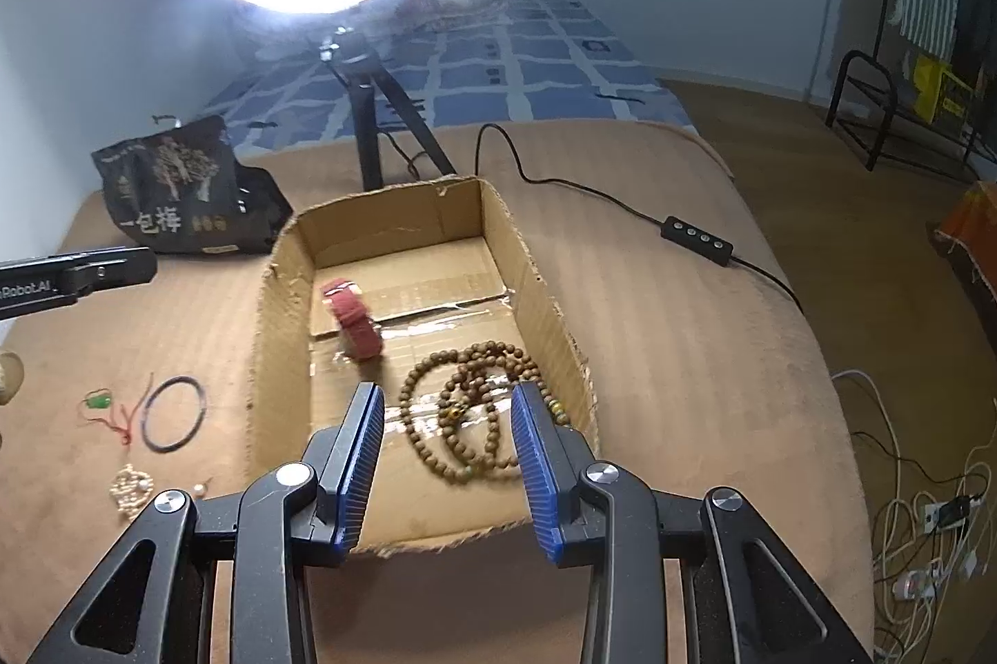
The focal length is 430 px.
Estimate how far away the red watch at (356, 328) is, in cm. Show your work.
Real size ≈ 5.4 cm
Endpoints: (334, 280), (370, 358)
Size in pixels = sqrt((370 - 334)^2 + (358 - 280)^2) = 86 px
Depth = focal length * real size / size in pixels = 430 * 5.4 / 86 = 27.0 cm
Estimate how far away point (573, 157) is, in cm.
44.3
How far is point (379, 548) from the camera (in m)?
0.148
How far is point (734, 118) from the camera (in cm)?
115.0
